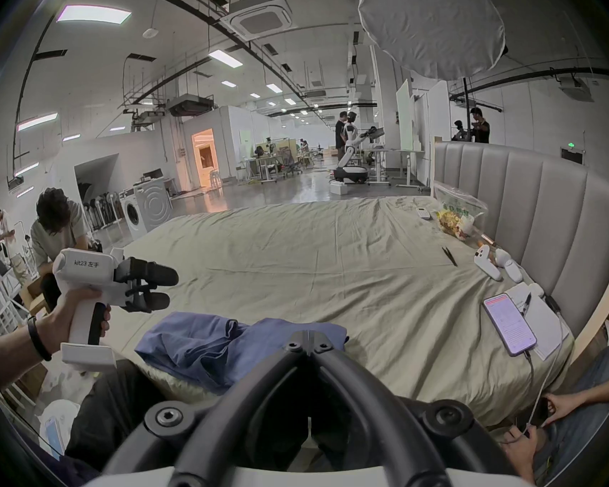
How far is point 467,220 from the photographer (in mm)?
531

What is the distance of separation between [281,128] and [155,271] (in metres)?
7.967

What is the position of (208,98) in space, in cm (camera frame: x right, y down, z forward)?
(-371.0, -558.1, 595.8)

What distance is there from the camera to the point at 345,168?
3.974 meters

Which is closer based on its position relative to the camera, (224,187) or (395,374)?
(395,374)

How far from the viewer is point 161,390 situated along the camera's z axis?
0.866 ft

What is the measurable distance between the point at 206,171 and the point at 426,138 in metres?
7.331

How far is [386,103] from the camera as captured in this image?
4.546 m

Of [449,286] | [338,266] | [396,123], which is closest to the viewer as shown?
[449,286]

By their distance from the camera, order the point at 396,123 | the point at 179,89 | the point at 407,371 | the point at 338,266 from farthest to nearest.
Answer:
the point at 179,89 > the point at 396,123 > the point at 338,266 > the point at 407,371

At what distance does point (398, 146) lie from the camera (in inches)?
190.42

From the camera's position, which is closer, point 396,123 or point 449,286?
point 449,286

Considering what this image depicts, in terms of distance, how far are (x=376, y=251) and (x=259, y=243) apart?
0.423 metres

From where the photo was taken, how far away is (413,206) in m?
0.953

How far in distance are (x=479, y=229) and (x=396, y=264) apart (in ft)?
1.100

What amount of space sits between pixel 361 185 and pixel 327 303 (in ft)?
12.810

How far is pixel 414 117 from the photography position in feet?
10.168

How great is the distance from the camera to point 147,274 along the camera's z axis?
27.2cm

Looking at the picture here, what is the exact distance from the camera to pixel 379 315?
38.4 centimetres

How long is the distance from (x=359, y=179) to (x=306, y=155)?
357.3cm

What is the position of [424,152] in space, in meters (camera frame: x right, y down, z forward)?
(2.209, -1.699, 3.081)

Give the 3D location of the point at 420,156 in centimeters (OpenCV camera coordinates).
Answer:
(231.1, -175.6, 340.0)

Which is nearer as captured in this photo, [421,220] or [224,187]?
[421,220]
